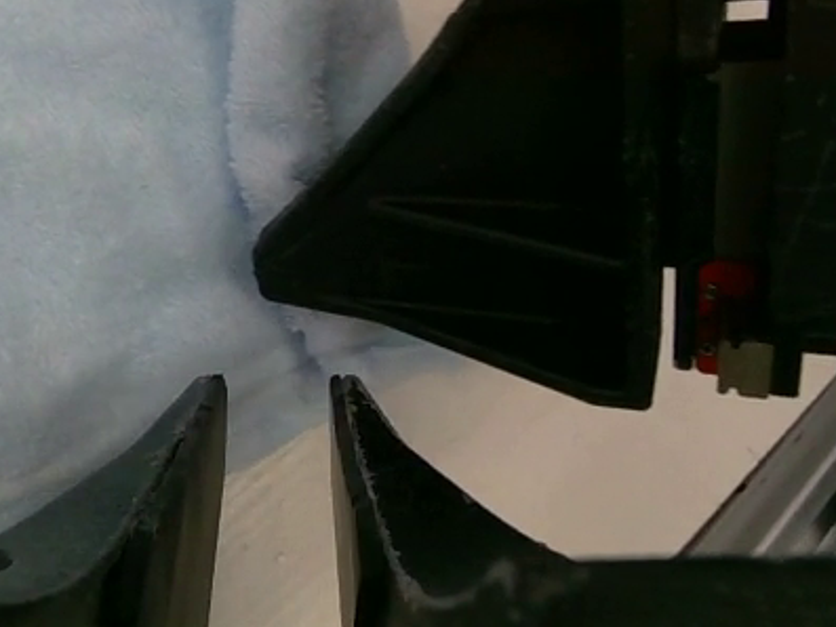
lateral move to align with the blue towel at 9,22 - left: 5.0 centimeters
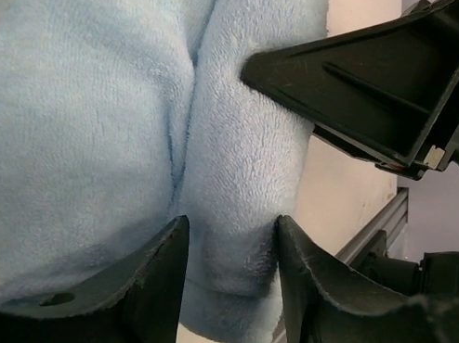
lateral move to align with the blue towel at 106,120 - left: 3.9 centimeters
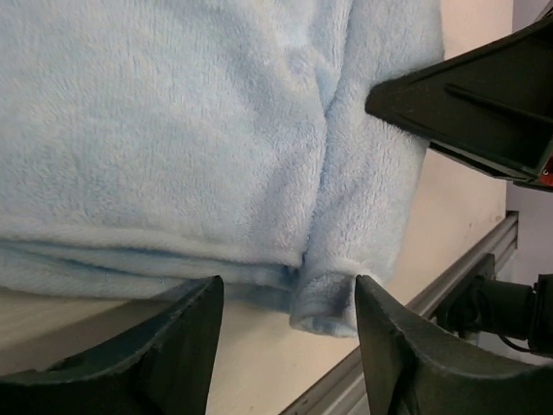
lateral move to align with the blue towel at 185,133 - left: 3.5 centimeters
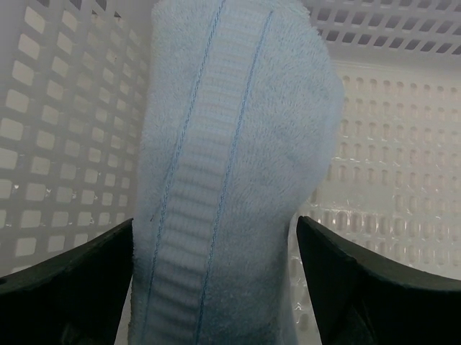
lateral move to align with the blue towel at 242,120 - right: 1.1 centimeters
